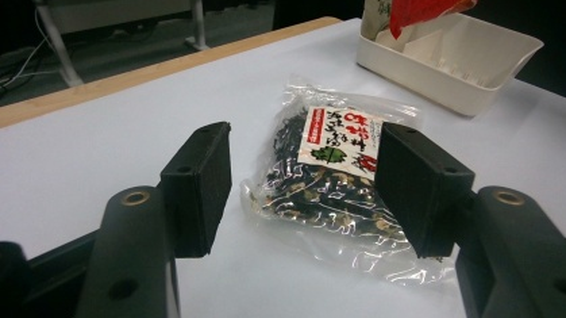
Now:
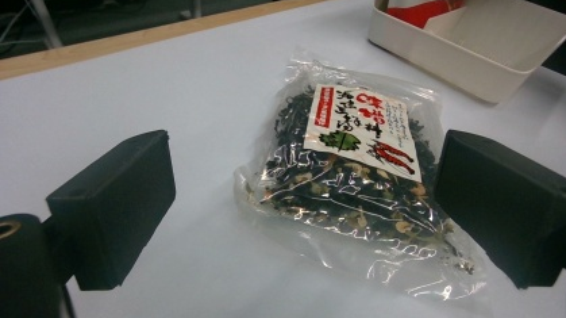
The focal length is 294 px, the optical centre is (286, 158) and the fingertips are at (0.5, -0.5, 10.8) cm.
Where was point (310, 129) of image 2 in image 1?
[303, 146]
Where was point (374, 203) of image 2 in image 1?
[358, 206]
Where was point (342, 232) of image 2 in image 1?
[330, 229]
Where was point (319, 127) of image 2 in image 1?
[311, 144]
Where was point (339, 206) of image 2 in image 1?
[328, 209]
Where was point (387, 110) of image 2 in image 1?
[371, 126]
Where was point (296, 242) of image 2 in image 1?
[293, 240]
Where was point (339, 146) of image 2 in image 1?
[328, 159]
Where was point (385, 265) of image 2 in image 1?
[367, 256]
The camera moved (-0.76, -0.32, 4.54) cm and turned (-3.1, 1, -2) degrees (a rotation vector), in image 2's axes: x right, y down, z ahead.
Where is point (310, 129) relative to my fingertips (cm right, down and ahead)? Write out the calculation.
Match in image 1: (303, 146)
Lens distortion: small
Corrected for the turn = (303, 146) rotated by (3.1, -1, 2) degrees = (299, 131)
Shift in x = 299 - 310 = -11 px
Pixels from centre = 299 - 286 = 13 px
Depth = (focal length * move right - pixels from centre * move ahead) / shift = (294 * (-0.76) - 13 * 4.54) / (-11) = (-223.44 - 59.02) / (-11) = -282.46 / (-11) = 25.7 cm
Right of the camera = (x - centre x) * depth / focal length = (310 - 286) * 25.7 / 294 = 2.1 cm
Down from the camera = (y - centre y) * depth / focal length = (129 - 158) * 25.7 / 294 = -2.5 cm
Offset = (right, down, depth) - fingertips = (2.1, -2.5, 25.7) - (0.5, -0.5, 10.8) = (1.6, -2.0, 14.9) cm
Between the fingers? no
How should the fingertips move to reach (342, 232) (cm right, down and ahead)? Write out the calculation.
Match in image 1: (330, 229)
Lens distortion: small
Corrected for the turn = (330, 229) rotated by (3.1, -1, 2) degrees = (322, 214)
Shift in x = 322 - 342 = -20 px
Pixels from centre = 322 - 286 = 36 px
Depth = (focal length * move right - pixels from centre * move ahead) / shift = (294 * (-0.76) - 36 * 4.54) / (-20) = (-223.44 - 163.44) / (-20) = -386.88 / (-20) = 19.3 cm
Right of the camera = (x - centre x) * depth / focal length = (342 - 286) * 19.3 / 294 = 3.7 cm
Down from the camera = (y - centre y) * depth / focal length = (232 - 158) * 19.3 / 294 = 4.9 cm
Offset = (right, down, depth) - fingertips = (3.7, 4.9, 19.3) - (0.5, -0.5, 10.8) = (3.2, 5.4, 8.5) cm
Between the fingers? no
